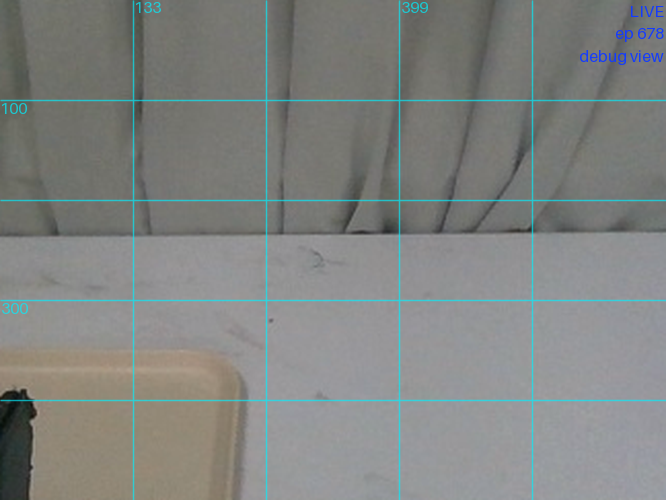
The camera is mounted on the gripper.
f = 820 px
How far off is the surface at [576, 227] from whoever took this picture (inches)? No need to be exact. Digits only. 26
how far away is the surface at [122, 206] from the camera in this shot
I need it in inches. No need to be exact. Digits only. 24
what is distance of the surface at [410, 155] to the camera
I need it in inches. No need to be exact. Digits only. 24
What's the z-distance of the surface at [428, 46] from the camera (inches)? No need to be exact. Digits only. 22
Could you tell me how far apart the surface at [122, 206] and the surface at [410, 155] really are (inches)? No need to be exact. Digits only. 9
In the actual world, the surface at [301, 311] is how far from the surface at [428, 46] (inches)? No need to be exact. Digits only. 8
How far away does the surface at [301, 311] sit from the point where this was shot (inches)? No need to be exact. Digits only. 22
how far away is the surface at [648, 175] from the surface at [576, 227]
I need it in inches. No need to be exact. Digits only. 3
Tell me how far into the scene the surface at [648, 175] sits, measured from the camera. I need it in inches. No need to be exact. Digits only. 24
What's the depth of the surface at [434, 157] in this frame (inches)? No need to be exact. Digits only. 24
